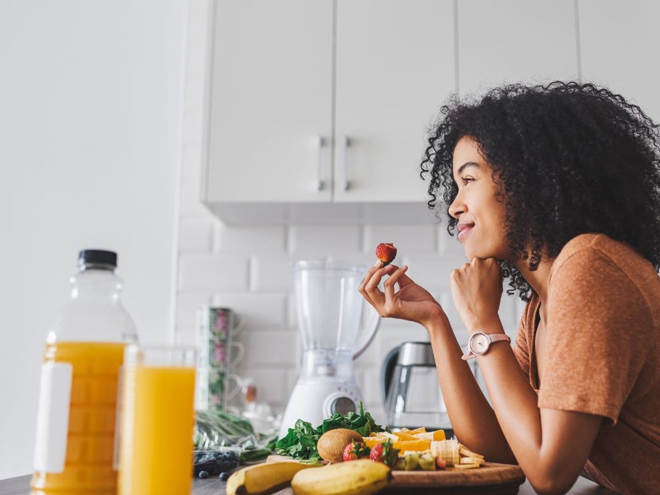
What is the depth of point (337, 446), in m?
1.021
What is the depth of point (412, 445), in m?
1.025
